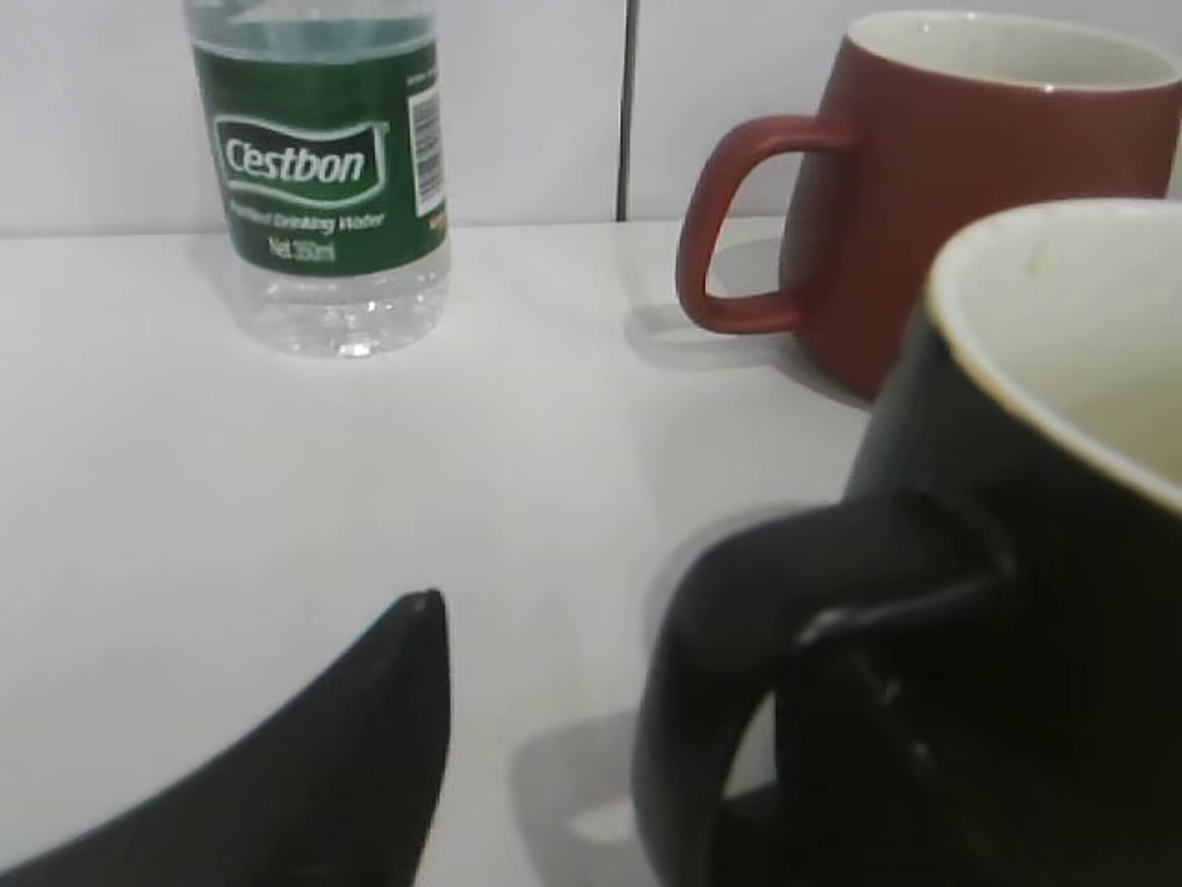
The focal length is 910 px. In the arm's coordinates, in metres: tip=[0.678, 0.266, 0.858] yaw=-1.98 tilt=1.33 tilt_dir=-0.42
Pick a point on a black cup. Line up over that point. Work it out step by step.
Black cup: at (1051, 555)
Where the gripper would land: (597, 813)
Offset right in the picture ~ 0.038 m
Offset up in the picture ~ -0.020 m (measured in the arm's xy plane; from this camera angle, the point appears above the landing spot)
Picture right, in the arm's axes = (cos(yaw), sin(yaw)) = (cos(-1.98), sin(-1.98)) = (-0.398, -0.917)
Picture up, in the arm's axes = (-sin(yaw), cos(yaw)) = (0.917, -0.398)
Move = offset right * picture right + offset up * picture up = 0.038 * (-0.398, -0.917) + (-0.020) * (0.917, -0.398) = (-0.033, -0.027) m
Target = tip + move = (0.678, 0.266) + (-0.033, -0.027) = (0.645, 0.239) m
Length of the move = sqrt((-0.033)**2 + (-0.027)**2) = 0.043 m
Lined up before moving (within 0.02 m)? 0.043 >= 0.02, so no
